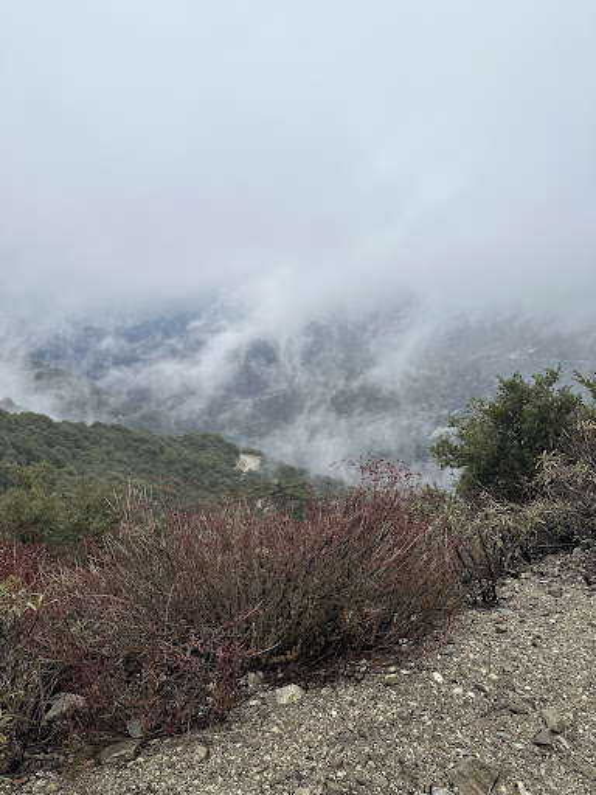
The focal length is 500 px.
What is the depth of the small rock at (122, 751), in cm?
266.2
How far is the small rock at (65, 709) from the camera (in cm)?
302.7
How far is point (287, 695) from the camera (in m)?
3.029
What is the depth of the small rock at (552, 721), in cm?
266.5
